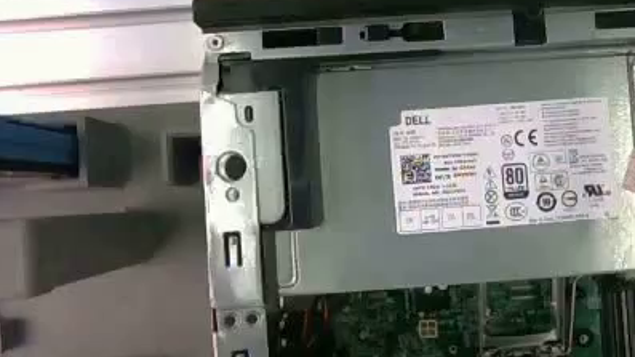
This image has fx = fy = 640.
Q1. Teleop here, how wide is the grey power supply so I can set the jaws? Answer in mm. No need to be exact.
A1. 108 millimeters

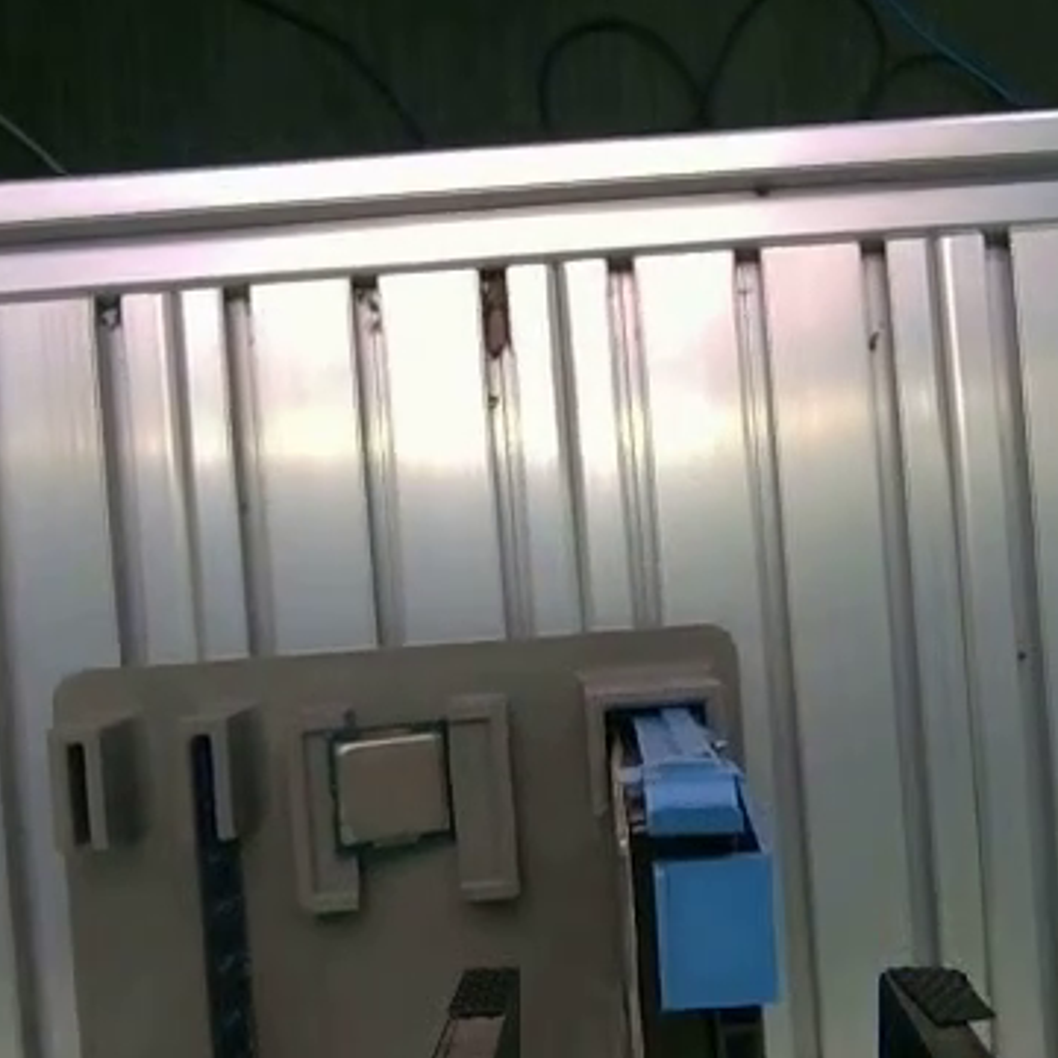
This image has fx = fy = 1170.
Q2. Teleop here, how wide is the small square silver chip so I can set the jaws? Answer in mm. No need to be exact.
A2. 31 millimeters

